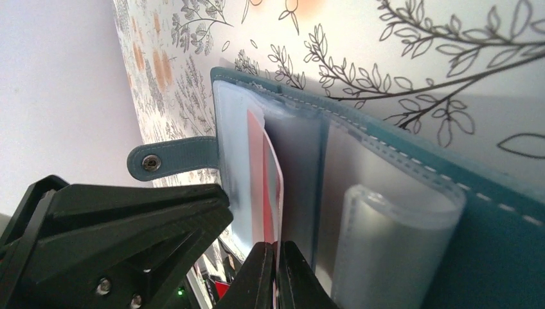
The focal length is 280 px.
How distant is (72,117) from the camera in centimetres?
56.6

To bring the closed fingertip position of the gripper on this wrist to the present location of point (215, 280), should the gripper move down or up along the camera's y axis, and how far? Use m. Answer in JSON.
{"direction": "down", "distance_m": 0.095}

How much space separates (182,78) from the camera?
0.21 m

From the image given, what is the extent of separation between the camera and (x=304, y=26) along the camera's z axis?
8.0 cm

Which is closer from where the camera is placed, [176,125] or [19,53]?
[176,125]

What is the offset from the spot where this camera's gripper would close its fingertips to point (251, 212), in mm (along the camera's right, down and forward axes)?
(-13, -7, 39)

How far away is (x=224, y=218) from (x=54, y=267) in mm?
69

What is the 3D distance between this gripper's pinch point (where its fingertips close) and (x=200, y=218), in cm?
4.9

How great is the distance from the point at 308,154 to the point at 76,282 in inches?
4.18

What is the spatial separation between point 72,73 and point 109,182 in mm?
248

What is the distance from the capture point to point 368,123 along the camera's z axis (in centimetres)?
6.6

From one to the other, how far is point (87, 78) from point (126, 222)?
57.1 cm

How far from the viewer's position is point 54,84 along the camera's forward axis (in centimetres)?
53.2

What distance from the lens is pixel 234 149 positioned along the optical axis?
0.13 meters

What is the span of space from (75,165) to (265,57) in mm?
655

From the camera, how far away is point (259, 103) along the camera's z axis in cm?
9.8

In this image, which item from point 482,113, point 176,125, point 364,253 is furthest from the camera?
point 176,125

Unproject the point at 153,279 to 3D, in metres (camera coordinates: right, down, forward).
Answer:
(-0.062, 0.063, 0.141)

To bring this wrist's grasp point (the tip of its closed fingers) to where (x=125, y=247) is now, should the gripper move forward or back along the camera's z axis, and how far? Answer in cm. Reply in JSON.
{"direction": "forward", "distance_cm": 2.0}

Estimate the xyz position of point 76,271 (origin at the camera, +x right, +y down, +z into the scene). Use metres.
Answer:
(-0.078, 0.045, 0.108)

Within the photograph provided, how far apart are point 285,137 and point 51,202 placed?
120 millimetres

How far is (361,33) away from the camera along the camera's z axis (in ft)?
0.21

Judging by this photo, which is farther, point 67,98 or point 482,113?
point 67,98

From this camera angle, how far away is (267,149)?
0.337ft

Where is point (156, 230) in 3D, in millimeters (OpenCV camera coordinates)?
(-51, 32, 120)

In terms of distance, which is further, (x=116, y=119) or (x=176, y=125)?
(x=116, y=119)

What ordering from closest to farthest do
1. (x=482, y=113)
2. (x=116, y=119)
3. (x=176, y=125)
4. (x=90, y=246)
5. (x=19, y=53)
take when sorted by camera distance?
(x=482, y=113) < (x=90, y=246) < (x=176, y=125) < (x=19, y=53) < (x=116, y=119)
